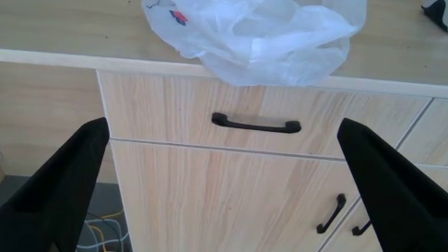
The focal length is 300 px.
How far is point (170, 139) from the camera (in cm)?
47.4
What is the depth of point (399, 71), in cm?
39.5
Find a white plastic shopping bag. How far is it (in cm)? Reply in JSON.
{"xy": [265, 21], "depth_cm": 30.6}
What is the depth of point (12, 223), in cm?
7.5
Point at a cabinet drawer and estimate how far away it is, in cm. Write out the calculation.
Position in the image: (161, 107)
Edge pixels: (106, 104), (406, 130)
Apparent span = √((406 - 106)² + (130 - 104)²) = 301 px
Physical span ≈ 43.4 cm
Distance from the camera = focal length × physical span / apparent span = 300 × 43.4 / 301 = 43.3 cm
